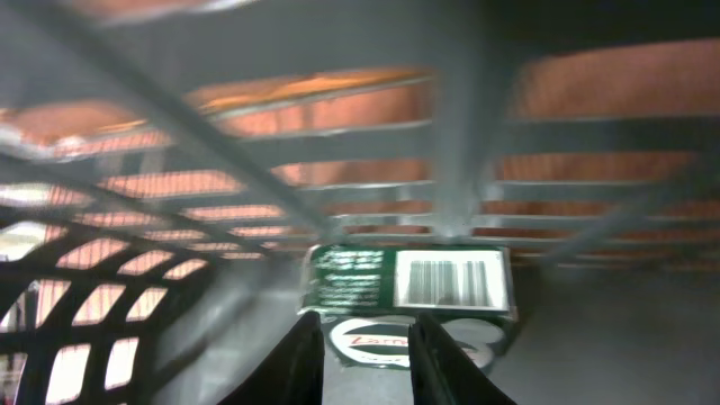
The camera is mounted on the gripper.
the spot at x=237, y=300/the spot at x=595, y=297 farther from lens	the spot at x=237, y=300
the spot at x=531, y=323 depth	15.8 cm
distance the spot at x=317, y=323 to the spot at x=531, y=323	11.1 cm
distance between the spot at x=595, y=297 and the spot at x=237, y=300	17.0 cm
